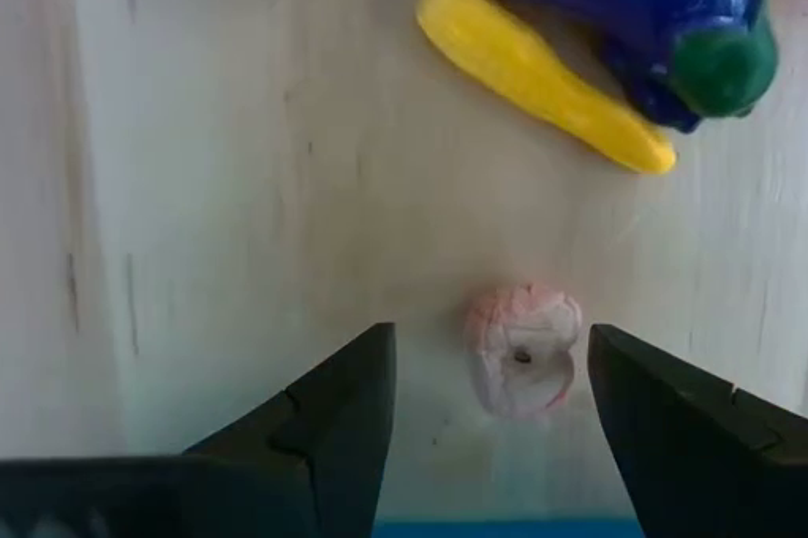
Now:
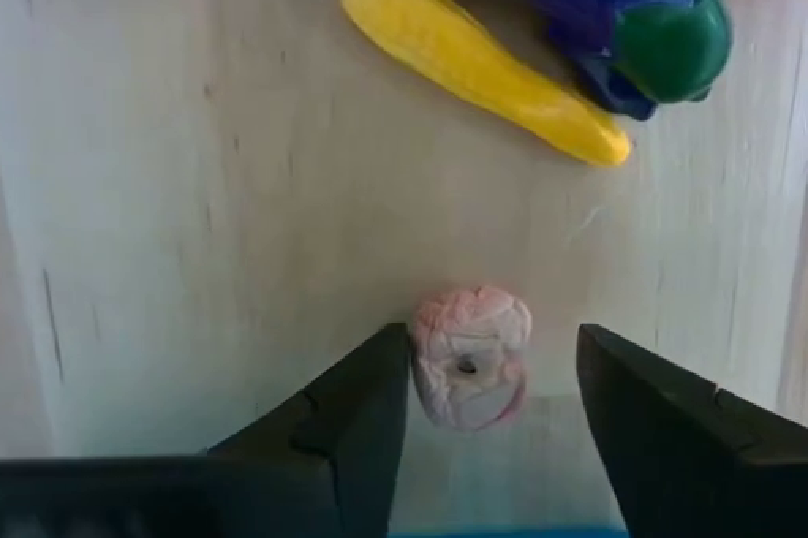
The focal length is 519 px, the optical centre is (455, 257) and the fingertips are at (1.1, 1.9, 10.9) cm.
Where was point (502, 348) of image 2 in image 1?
[555, 340]
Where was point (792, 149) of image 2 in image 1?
out of view
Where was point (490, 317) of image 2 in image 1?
[543, 311]
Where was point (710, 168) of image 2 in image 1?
[747, 179]
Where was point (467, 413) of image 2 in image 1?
[518, 401]
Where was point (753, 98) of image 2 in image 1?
[788, 115]
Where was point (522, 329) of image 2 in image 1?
[573, 323]
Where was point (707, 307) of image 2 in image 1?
[740, 310]
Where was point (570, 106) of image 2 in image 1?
[622, 119]
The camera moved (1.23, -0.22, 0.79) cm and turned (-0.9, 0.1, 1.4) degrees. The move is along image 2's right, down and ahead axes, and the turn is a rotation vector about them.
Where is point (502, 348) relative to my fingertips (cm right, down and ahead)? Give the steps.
In image 1: (555, 340)
Lens distortion: small
Corrected for the turn = (555, 340) rotated by (0.9, -0.1, -1.4) degrees = (556, 329)
Shift in x = 556 - 502 = 54 px
Pixels from centre = 556 - 455 = 101 px
Depth = (focal length · move right - pixels from centre · move ahead) / shift = (519 · 1.23 - 101 · 0.79) / 54 = (638.37 - 79.79) / 54 = 558.58 / 54 = 10.3 cm
Right of the camera = (x - centre x) · depth / focal length = (502 - 455) · 10.3 / 519 = 0.9 cm
Down from the camera = (y - centre y) · depth / focal length = (348 - 257) · 10.3 / 519 = 1.8 cm
From the fingertips = (right, down, depth) - fingertips = (0.9, 1.8, 10.3) - (1.1, 1.9, 10.9) = (-0.2, -0.1, -0.6) cm
If I closed now, would that point be between the fingertips? yes
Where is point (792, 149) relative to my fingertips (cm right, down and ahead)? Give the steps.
In image 1: out of view, so can't triangulate
Depth ≈ 12.1 cm
Right of the camera = (x - centre x) · depth / focal length = (792 - 455) · 12.1 / 519 = 7.9 cm
Down from the camera = (y - centre y) · depth / focal length = (149 - 257) · 12.1 / 519 = -2.5 cm
From the fingertips = (right, down, depth) - fingertips = (7.9, -2.5, 12.1) - (1.1, 1.9, 10.9) = (6.8, -4.4, 1.2) cm
If I closed now, would that point be between the fingertips? no
